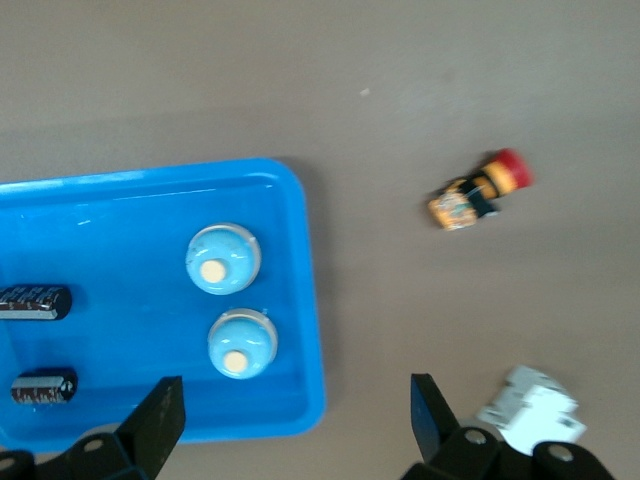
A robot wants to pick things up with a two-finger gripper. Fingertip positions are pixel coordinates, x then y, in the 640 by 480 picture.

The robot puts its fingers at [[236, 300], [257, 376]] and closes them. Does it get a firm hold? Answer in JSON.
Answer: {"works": true}

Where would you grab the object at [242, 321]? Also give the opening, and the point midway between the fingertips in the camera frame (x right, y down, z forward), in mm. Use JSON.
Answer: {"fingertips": [[202, 322], [286, 355]], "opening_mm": 85, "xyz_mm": [-73, 92, 365]}

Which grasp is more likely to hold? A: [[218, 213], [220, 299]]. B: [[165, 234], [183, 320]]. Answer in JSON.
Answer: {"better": "A", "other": "misses"}

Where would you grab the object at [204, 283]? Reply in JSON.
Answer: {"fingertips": [[188, 226], [260, 286]]}

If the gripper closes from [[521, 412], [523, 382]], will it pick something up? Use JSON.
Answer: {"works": false, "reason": "too_narrow"}

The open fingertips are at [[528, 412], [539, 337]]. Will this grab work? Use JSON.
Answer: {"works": false, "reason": "finger_hits_object"}

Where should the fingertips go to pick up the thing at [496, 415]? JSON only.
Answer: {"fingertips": [[498, 387], [570, 392]]}

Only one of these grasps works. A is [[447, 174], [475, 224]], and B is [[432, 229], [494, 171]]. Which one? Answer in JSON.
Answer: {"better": "A", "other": "finger_hits_object"}

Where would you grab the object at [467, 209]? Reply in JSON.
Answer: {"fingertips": [[456, 165], [492, 218]]}

